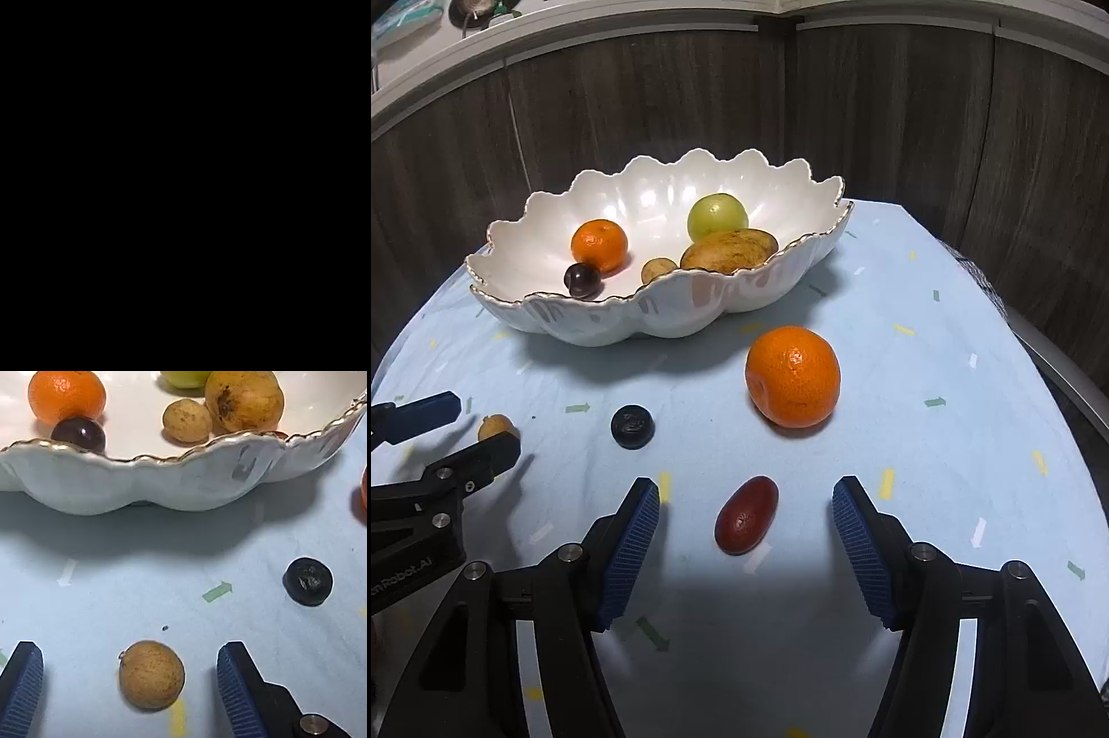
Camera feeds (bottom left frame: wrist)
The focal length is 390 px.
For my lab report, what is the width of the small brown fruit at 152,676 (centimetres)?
Approx. 2.2 centimetres.
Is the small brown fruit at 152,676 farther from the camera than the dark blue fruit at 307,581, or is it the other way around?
The dark blue fruit.
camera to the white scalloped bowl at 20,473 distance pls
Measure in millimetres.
Approx. 127 millimetres.
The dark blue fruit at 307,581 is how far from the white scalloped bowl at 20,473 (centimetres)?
Approx. 11.8 centimetres.
